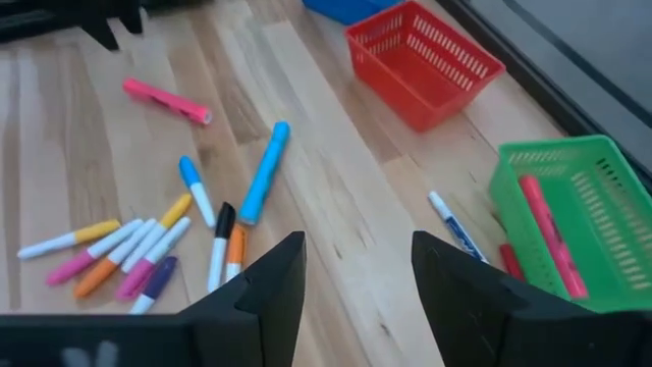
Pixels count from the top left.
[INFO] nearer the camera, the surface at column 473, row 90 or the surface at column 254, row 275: the surface at column 254, row 275
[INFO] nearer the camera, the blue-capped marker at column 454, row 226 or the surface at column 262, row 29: the blue-capped marker at column 454, row 226
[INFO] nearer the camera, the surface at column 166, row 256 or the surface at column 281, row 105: the surface at column 166, row 256
